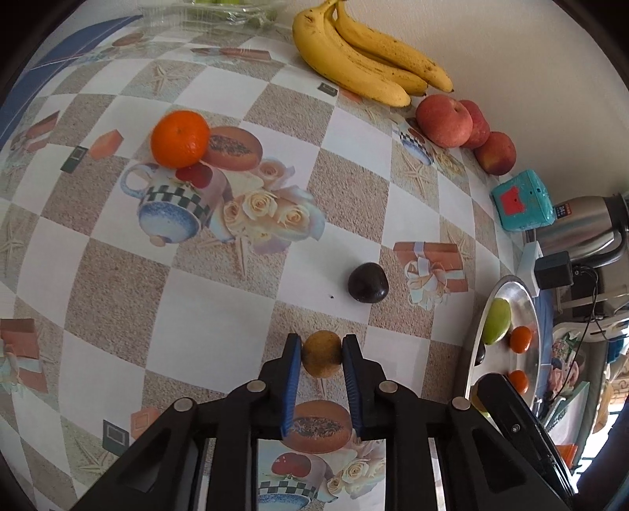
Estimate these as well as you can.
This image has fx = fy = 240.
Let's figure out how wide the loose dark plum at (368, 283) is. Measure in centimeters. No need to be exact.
Around 3cm
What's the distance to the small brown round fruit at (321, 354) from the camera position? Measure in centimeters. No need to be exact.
Around 12cm
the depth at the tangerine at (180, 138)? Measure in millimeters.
Around 104mm
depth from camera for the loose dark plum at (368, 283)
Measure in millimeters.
Around 147mm
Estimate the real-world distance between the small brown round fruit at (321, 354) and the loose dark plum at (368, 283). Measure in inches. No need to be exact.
Around 2in
